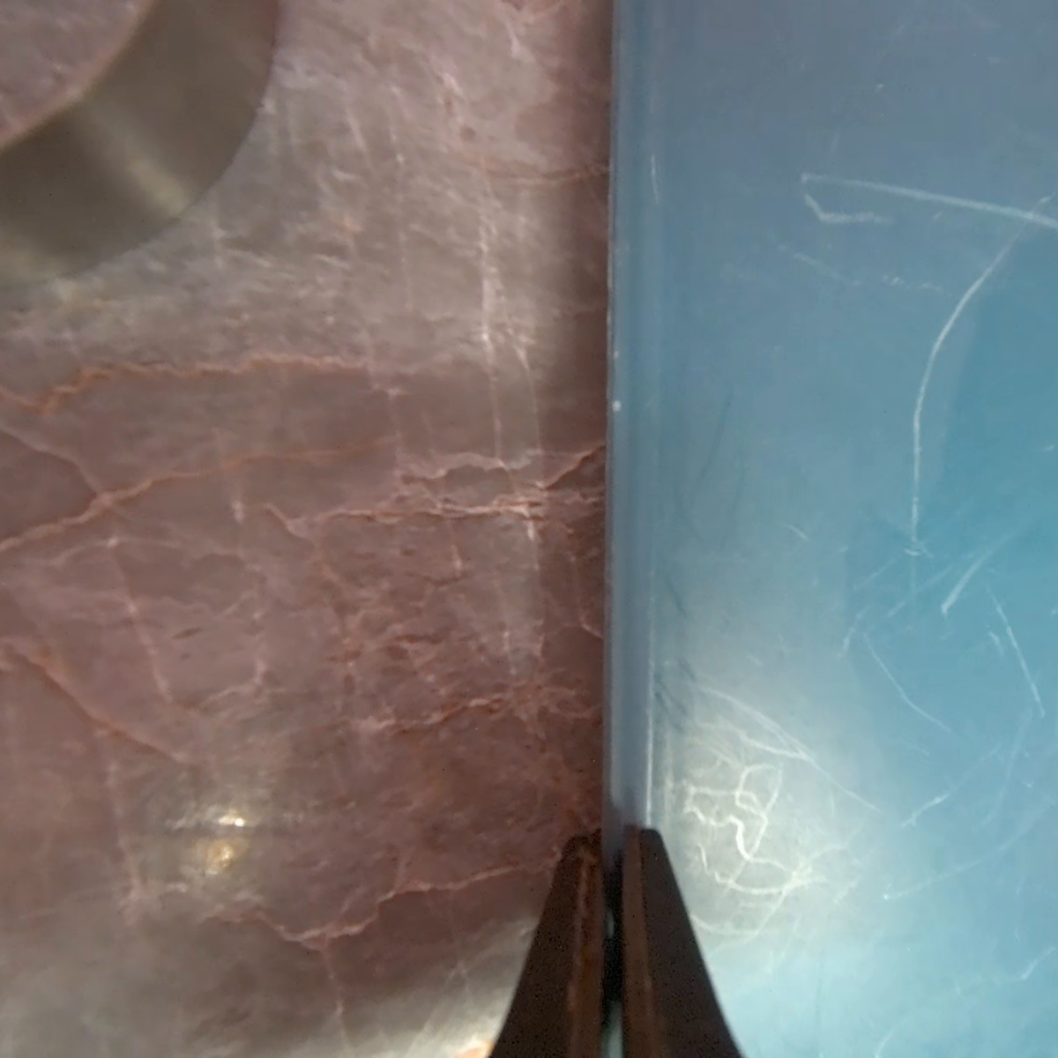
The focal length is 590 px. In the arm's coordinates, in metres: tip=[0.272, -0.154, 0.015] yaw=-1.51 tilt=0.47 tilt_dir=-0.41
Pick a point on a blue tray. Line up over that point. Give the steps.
Blue tray: at (980, 248)
Where the gripper would land: (608, 847)
Error right in the image ≈ 0.065 m
Error up in the image ≈ 0.094 m
Image right, in the arm's axes = (cos(yaw), sin(yaw)) = (cos(-1.51), sin(-1.51)) = (0.061, -0.998)
Image up, in the arm's axes = (-sin(yaw), cos(yaw)) = (0.998, 0.061)
Move = error right × image right + error up × image up = 0.065 × (0.061, -0.998) + 0.094 × (0.998, 0.061) = (0.098, -0.059) m
New position = tip + move = (0.272, -0.154) + (0.098, -0.059) = (0.370, -0.213) m
Length of the move = √(0.098² + (-0.059)²) = 0.114 m
Lined up before the move (within 0.02 m)? 0.114 ≥ 0.02, so no
